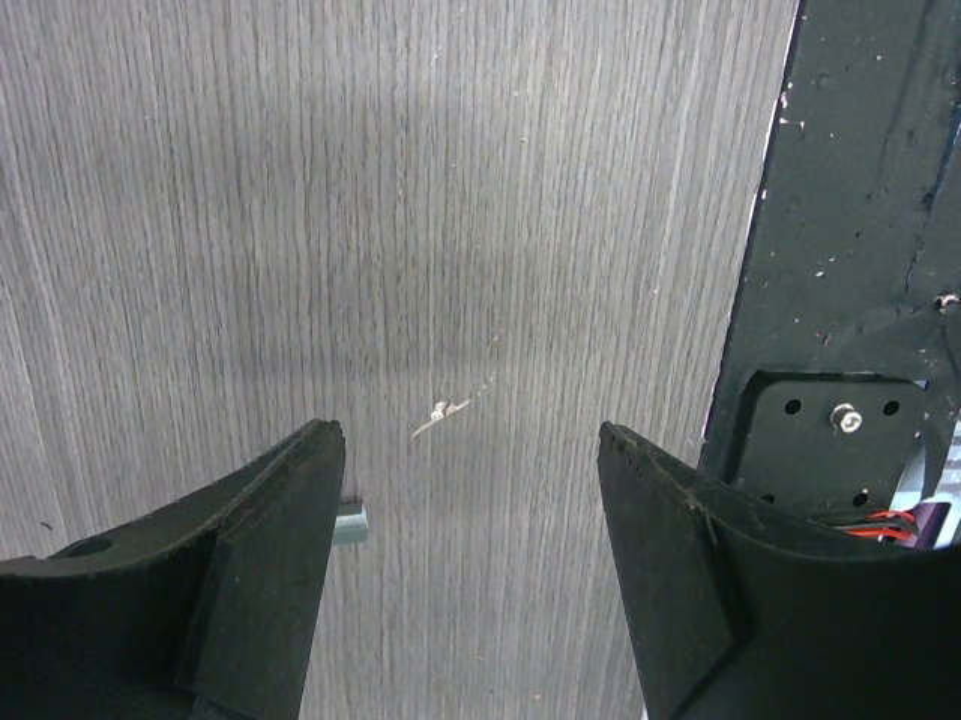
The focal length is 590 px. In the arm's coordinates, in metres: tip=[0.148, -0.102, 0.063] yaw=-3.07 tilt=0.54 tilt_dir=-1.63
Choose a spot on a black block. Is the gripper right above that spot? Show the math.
Black block: pixel (819, 450)
Spot straight below the gripper: (457, 364)
Offset right in the image: about 0.140 m
Offset up in the image: about -0.040 m
Image right, in the arm's axes = (cos(yaw), sin(yaw)) = (cos(-3.07), sin(-3.07)) = (-0.997, -0.072)
Image up, in the arm's axes = (-sin(yaw), cos(yaw)) = (0.072, -0.997)
Move = offset right * image right + offset up * image up = 0.140 * (-0.997, -0.072) + (-0.040) * (0.072, -0.997) = (-0.142, 0.030) m
New position = tip + move = (0.148, -0.102) + (-0.142, 0.030) = (0.006, -0.072) m
Length of the move = sqrt((-0.142)^2 + 0.030^2) = 0.145 m
Lined up (within 0.02 m)? 0.145 >= 0.02, so no
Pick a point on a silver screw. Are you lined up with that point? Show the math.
Silver screw: pixel (849, 422)
Spot straight below the gripper: (457, 364)
Offset right in the image: about 0.150 m
Offset up in the image: about -0.029 m
Image right, in the arm's axes = (cos(yaw), sin(yaw)) = (cos(-3.07), sin(-3.07)) = (-0.997, -0.072)
Image up, in the arm's axes = (-sin(yaw), cos(yaw)) = (0.072, -0.997)
Move = offset right * image right + offset up * image up = 0.150 * (-0.997, -0.072) + (-0.029) * (0.072, -0.997) = (-0.152, 0.018) m
New position = tip + move = (0.148, -0.102) + (-0.152, 0.018) = (-0.004, -0.084) m
Length of the move = sqrt((-0.152)^2 + 0.018^2) = 0.153 m
Lined up (within 0.02 m)? 0.153 >= 0.02, so no
